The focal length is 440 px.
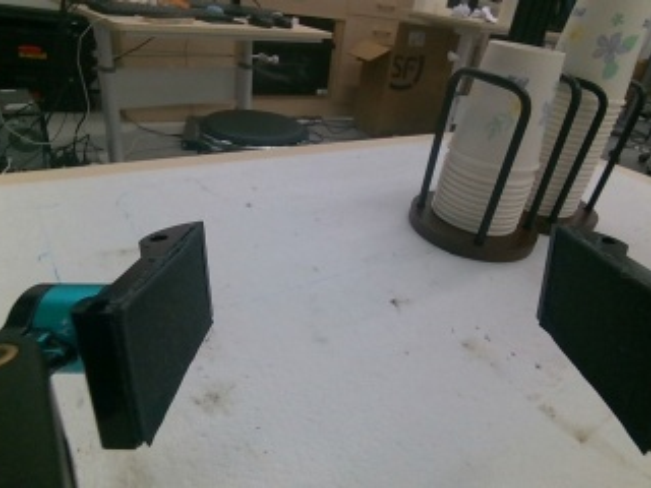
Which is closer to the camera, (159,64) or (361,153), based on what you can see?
(361,153)

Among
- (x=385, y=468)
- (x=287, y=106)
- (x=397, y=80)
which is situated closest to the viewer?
(x=385, y=468)

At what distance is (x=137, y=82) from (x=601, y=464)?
88.56 inches

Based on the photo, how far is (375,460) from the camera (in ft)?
0.598

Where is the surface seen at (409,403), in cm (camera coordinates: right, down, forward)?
(4.0, 7.6, 21.0)

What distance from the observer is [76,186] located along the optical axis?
0.361m

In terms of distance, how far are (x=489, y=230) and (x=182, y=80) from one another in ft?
6.860

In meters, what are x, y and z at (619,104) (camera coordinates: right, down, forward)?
(0.240, -0.114, 0.353)

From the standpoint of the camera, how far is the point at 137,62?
2.039 meters

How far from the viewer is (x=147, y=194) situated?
36.5 cm

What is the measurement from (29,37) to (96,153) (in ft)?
1.733

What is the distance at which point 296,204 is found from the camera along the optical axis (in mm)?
382

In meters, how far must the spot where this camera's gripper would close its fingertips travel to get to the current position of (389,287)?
0.181

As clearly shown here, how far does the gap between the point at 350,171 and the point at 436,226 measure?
14.3 cm

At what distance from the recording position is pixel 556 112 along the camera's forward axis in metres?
0.346

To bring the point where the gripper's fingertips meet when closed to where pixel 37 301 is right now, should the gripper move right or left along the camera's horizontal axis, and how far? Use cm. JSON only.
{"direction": "left", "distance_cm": 6.4}

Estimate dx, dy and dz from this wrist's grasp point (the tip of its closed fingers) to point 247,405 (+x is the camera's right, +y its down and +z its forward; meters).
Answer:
(-0.047, 0.065, 0.085)

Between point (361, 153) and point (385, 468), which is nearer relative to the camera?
point (385, 468)

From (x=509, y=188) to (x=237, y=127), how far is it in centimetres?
106.2

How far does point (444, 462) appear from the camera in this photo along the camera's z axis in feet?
0.608

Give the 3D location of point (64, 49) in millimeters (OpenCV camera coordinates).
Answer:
(-1111, -827, 1890)

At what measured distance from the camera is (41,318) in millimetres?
78

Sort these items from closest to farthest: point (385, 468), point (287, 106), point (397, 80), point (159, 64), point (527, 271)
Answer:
1. point (385, 468)
2. point (527, 271)
3. point (159, 64)
4. point (397, 80)
5. point (287, 106)

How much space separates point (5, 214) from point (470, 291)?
0.328m

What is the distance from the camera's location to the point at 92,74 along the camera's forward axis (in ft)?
6.459

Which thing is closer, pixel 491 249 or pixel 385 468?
pixel 385 468

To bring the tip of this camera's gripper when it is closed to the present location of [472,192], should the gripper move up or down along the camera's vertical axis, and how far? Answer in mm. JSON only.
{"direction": "up", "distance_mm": 47}
